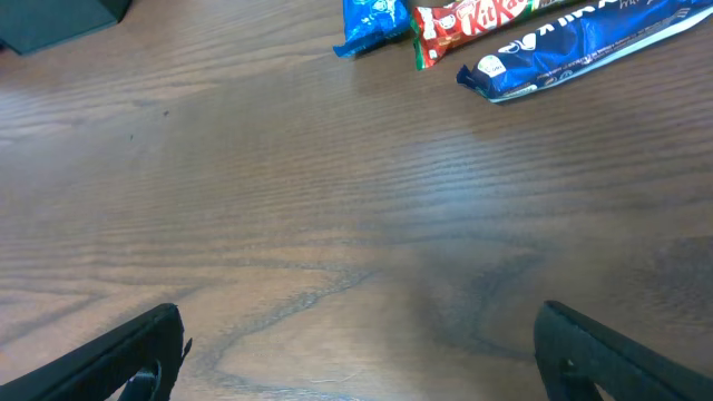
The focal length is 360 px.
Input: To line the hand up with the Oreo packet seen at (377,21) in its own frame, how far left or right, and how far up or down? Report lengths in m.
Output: It's 0.015 meters right and 0.079 meters up.
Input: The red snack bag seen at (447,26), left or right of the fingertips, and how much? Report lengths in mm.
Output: Around 57 millimeters right.
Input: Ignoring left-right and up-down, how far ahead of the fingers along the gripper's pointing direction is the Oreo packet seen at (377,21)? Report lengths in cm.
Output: Roughly 19.7 centimeters ahead of the tips.
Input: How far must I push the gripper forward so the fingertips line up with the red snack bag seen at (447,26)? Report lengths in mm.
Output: Approx. 177 millimeters.
